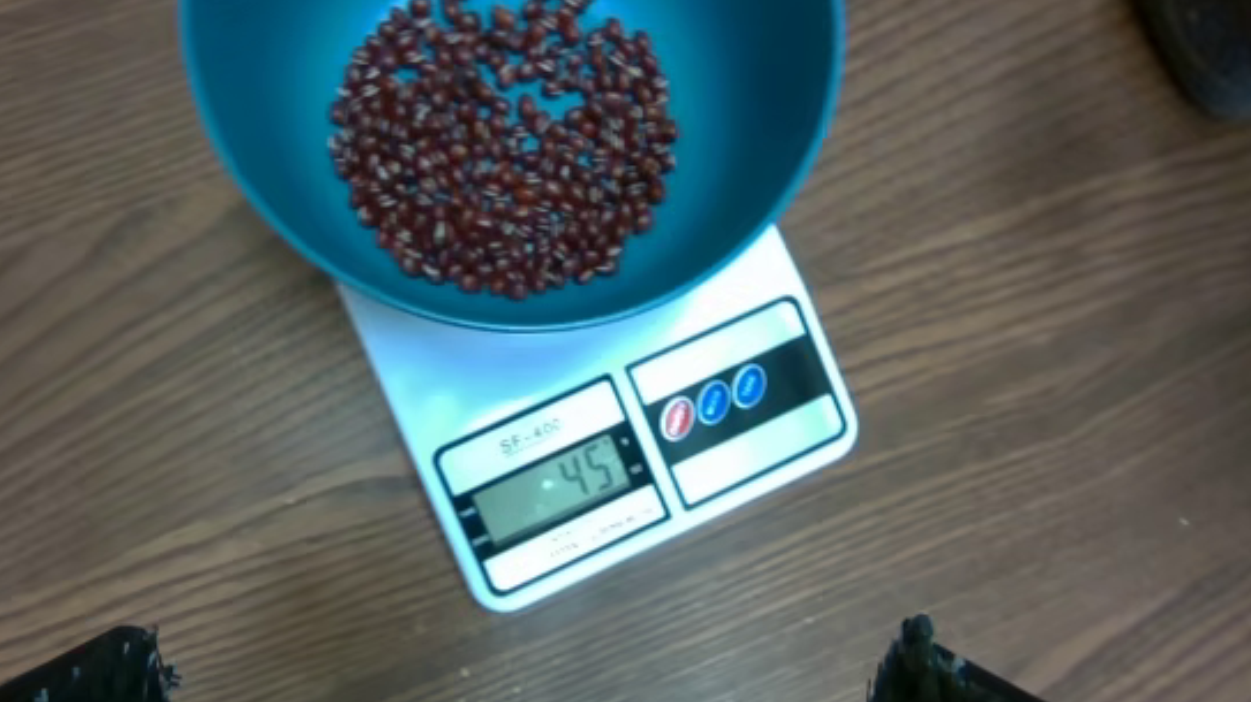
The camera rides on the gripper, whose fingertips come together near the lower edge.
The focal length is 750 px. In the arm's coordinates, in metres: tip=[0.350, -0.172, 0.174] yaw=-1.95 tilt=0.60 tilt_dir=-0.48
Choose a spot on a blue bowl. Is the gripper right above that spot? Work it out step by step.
Blue bowl: at (749, 44)
Where the gripper would land: (491, 570)
Error right in the picture: about 0.075 m
Error up in the picture: about 0.163 m
Picture right, in the arm's axes = (cos(yaw), sin(yaw)) = (cos(-1.95), sin(-1.95)) = (-0.370, -0.929)
Picture up, in the arm's axes = (-sin(yaw), cos(yaw)) = (0.929, -0.370)
Move = error right * picture right + error up * picture up = 0.075 * (-0.370, -0.929) + 0.163 * (0.929, -0.370) = (0.124, -0.130) m
Goal = tip + move = (0.350, -0.172) + (0.124, -0.130) = (0.474, -0.302) m
Distance to move = sqrt(0.124^2 + (-0.130)^2) = 0.180 m
Lined up (within 0.02 m)? 0.180 >= 0.02, so no
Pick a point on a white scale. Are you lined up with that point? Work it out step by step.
White scale: at (597, 436)
Where the gripper would land: (491, 570)
Error right in the picture: about 0.036 m
Error up in the picture: about 0.047 m
Picture right, in the arm's axes = (cos(yaw), sin(yaw)) = (cos(-1.95), sin(-1.95)) = (-0.370, -0.929)
Picture up, in the arm's axes = (-sin(yaw), cos(yaw)) = (0.929, -0.370)
Move = error right * picture right + error up * picture up = 0.036 * (-0.370, -0.929) + 0.047 * (0.929, -0.370) = (0.030, -0.051) m
Goal = tip + move = (0.350, -0.172) + (0.030, -0.051) = (0.380, -0.223) m
Distance to move = sqrt(0.030^2 + (-0.051)^2) = 0.059 m
Lined up (within 0.02 m)? 0.059 >= 0.02, so no
